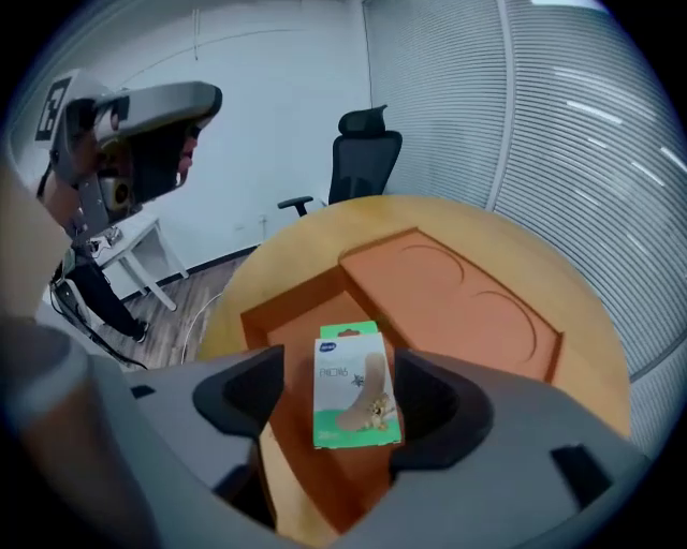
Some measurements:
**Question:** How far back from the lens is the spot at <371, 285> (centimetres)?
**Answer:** 16.9

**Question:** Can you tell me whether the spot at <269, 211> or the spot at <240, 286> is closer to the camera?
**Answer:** spot at <240, 286>

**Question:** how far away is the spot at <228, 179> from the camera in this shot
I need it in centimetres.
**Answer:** 120.2

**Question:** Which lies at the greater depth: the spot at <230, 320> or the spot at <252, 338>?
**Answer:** spot at <230, 320>

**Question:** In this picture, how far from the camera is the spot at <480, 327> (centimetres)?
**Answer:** 12.2

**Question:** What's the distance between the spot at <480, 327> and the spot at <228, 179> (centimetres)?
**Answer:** 184.8

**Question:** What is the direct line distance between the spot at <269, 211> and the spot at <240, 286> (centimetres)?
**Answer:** 154.6

